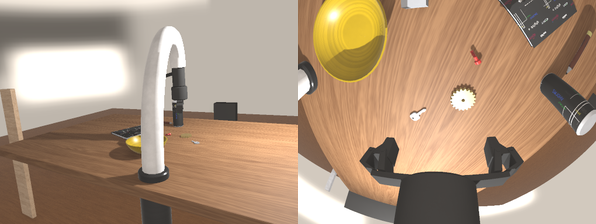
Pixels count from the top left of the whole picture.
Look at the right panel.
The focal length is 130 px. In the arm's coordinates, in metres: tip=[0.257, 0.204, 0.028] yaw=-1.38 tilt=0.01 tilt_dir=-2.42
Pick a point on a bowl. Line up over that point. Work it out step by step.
Bowl: pixel (350, 38)
Where the gripper would land: (442, 89)
Offset right in the image ≈ -0.160 m
Offset up in the image ≈ 0.122 m
Image right, in the arm's axes = (cos(yaw), sin(yaw)) = (cos(-1.38), sin(-1.38)) = (0.190, -0.982)
Image up, in the arm's axes = (-sin(yaw), cos(yaw)) = (0.982, 0.190)
Move = offset right · image right + offset up · image up = -0.160 · (0.190, -0.982) + 0.122 · (0.982, 0.190) = (0.089, 0.180) m
Target = tip + move = (0.257, 0.204) + (0.089, 0.180) = (0.346, 0.384) m
Distance to move = √(0.089² + 0.180²) = 0.201 m
Lined up before moving (within 0.02 m)? 0.201 ≥ 0.02, so no
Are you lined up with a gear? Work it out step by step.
Gear: pixel (461, 95)
Where the gripper would land: (442, 89)
Offset right in the image ≈ 0.035 m
Offset up in the image ≈ -0.010 m
Image right, in the arm's axes = (cos(yaw), sin(yaw)) = (cos(-1.38), sin(-1.38)) = (0.190, -0.982)
Image up, in the arm's axes = (-sin(yaw), cos(yaw)) = (0.982, 0.190)
Move = offset right · image right + offset up · image up = 0.035 · (0.190, -0.982) + (-0.010) · (0.982, 0.190) = (-0.003, -0.036) m
Target = tip + move = (0.257, 0.204) + (-0.003, -0.036) = (0.254, 0.168) m
Distance to move = √((-0.003)² + (-0.036)²) = 0.036 m
Lined up (within 0.02 m)? 0.036 ≥ 0.02, so no
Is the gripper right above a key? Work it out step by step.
Key: pixel (416, 115)
Where the gripper would land: (442, 89)
Offset right in the image ≈ -0.057 m
Offset up in the image ≈ -0.056 m
Image right, in the arm's axes = (cos(yaw), sin(yaw)) = (cos(-1.38), sin(-1.38)) = (0.190, -0.982)
Image up, in the arm's axes = (-sin(yaw), cos(yaw)) = (0.982, 0.190)
Move = offset right · image right + offset up · image up = -0.057 · (0.190, -0.982) + (-0.056) · (0.982, 0.190) = (-0.066, 0.045) m
Target = tip + move = (0.257, 0.204) + (-0.066, 0.045) = (0.191, 0.249) m
Distance to move = √((-0.066)² + 0.045²) = 0.080 m
Lined up (within 0.02 m)? 0.080 ≥ 0.02, so no
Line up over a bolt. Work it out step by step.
Bolt: pixel (476, 58)
Where the gripper would land: (442, 89)
Offset right in the image ≈ 0.055 m
Offset up in the image ≈ 0.061 m
Image right, in the arm's axes = (cos(yaw), sin(yaw)) = (cos(-1.38), sin(-1.38)) = (0.190, -0.982)
Image up, in the arm's axes = (-sin(yaw), cos(yaw)) = (0.982, 0.190)
Move = offset right · image right + offset up · image up = 0.055 · (0.190, -0.982) + 0.061 · (0.982, 0.190) = (0.070, -0.042) m
Target = tip + move = (0.257, 0.204) + (0.070, -0.042) = (0.327, 0.162) m
Distance to move = √(0.070² + (-0.042)²) = 0.082 m
Lined up before moving (within 0.02 m)? 0.082 ≥ 0.02, so no
